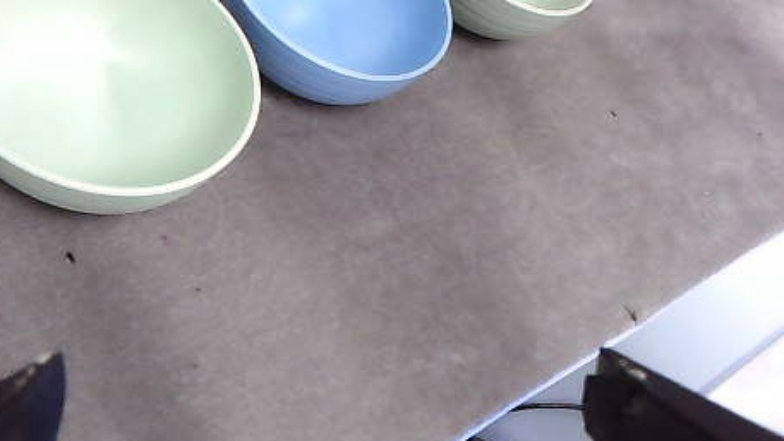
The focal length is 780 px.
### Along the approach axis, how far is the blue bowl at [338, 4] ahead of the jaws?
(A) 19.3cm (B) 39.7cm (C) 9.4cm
B

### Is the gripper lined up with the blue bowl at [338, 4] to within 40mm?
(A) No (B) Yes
B

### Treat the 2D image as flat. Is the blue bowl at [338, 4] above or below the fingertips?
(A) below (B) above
B

